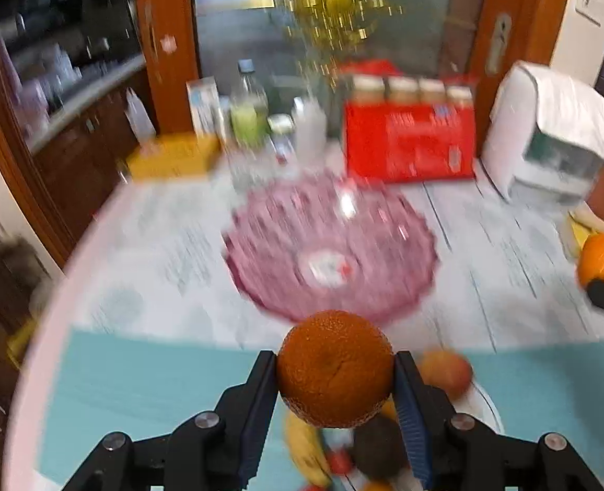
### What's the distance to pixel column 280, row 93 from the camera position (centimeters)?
Depth: 67.1 centimeters.

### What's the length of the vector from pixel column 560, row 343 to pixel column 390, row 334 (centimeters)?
Looks like 28.3 centimeters.

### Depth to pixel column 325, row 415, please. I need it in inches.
Approximately 3.8 inches.

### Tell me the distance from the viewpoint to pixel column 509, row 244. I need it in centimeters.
That's 49.5 centimeters.

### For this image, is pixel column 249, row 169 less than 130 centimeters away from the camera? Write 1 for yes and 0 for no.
1

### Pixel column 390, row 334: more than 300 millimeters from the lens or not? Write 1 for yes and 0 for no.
1

